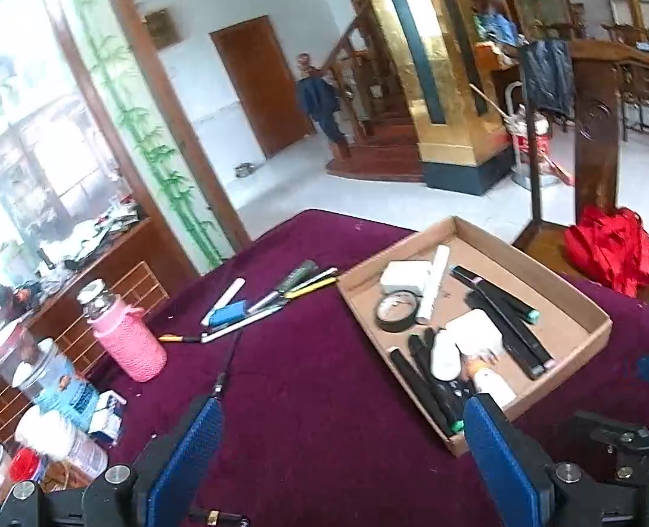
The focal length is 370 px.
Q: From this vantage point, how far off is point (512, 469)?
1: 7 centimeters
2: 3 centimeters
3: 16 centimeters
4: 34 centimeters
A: 1
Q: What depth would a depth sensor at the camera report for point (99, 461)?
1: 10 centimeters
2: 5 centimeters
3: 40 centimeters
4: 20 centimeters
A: 3
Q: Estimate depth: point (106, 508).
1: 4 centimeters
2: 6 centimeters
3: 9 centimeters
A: 2
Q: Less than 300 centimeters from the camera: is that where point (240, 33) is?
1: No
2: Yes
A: 1
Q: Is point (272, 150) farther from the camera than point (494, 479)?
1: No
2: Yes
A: 2
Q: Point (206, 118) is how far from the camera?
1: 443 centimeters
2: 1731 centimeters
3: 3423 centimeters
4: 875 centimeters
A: 1
